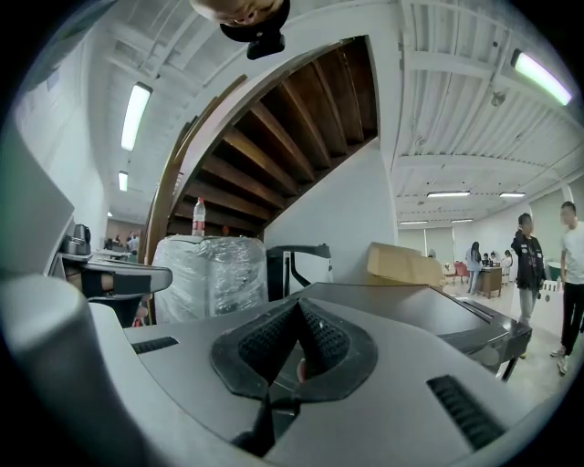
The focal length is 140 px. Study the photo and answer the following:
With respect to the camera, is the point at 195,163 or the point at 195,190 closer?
the point at 195,163

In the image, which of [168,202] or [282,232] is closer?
[168,202]

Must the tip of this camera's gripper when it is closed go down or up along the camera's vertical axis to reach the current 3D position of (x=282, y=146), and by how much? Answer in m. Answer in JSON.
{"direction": "up", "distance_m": 0.787}

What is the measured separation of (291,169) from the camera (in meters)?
1.426

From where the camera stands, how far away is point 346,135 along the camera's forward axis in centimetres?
135.9

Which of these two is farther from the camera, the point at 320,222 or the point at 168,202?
the point at 320,222

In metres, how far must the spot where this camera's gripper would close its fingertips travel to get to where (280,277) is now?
1.142

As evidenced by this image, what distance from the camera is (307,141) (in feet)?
3.908

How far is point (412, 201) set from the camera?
9.510 feet

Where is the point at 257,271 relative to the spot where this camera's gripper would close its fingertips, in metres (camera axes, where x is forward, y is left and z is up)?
(0.615, 0.200, -0.164)

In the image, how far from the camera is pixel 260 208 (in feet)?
5.801

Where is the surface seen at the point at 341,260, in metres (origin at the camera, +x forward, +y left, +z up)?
(1.520, -0.529, -0.331)

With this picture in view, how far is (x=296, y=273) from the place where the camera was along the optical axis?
3.759ft

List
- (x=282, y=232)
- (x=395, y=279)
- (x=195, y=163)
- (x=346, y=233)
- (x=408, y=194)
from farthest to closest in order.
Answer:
1. (x=408, y=194)
2. (x=282, y=232)
3. (x=346, y=233)
4. (x=195, y=163)
5. (x=395, y=279)

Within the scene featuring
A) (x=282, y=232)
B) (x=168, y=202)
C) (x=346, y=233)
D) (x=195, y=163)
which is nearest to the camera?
(x=195, y=163)

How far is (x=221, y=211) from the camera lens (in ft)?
4.806

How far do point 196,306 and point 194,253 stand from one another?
222mm

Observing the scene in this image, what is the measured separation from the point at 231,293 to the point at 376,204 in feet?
5.218

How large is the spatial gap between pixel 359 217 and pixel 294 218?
2.682 ft

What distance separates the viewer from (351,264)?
1.466 metres

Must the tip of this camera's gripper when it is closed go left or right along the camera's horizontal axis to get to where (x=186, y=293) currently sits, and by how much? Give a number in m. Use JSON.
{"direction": "left", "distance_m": 0.458}

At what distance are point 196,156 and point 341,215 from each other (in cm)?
153.7

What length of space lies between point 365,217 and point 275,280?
3.846ft

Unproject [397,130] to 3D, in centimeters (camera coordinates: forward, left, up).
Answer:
(113.6, -115.1, 114.3)

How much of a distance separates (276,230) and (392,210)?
1.486m

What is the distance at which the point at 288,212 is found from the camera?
184.6cm

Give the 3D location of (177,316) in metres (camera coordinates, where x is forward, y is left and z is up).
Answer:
(0.445, 0.528, -0.378)
